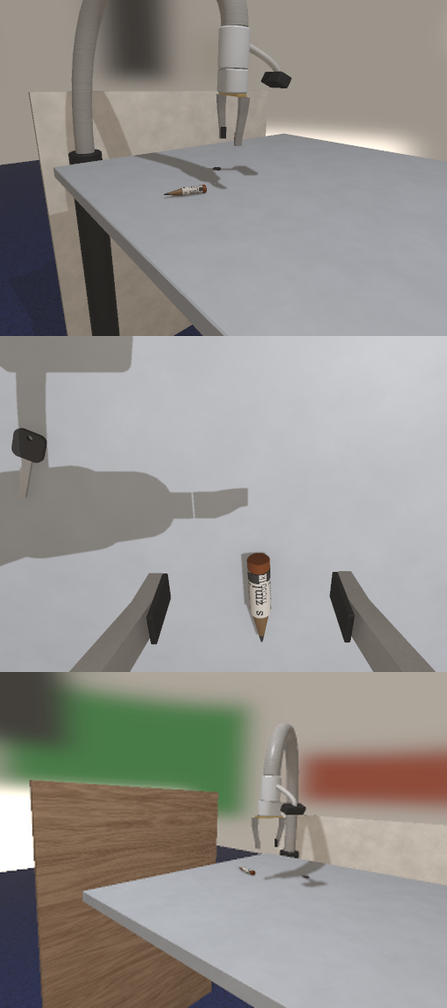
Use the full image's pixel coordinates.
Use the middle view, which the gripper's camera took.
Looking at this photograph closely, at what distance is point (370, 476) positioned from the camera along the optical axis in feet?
0.743

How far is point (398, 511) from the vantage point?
23.7 centimetres

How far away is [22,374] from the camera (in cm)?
21.6

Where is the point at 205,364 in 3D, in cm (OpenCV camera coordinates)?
(-1.1, -8.5, 20.4)

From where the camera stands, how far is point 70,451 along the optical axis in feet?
0.777

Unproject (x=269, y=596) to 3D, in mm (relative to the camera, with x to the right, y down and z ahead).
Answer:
(37, 74, 265)

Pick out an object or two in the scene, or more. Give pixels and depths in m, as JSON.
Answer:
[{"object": "key", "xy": [27, 455], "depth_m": 0.237}, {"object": "marker", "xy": [259, 590], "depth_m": 0.256}]

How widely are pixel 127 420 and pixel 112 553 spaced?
0.356ft

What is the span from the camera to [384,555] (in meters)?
0.255

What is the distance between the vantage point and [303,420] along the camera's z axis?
0.213 metres

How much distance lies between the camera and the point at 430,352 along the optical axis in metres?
0.189

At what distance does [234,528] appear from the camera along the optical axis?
254 mm

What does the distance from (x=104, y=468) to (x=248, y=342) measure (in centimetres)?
12.9

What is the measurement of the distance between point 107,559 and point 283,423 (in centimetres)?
17.4
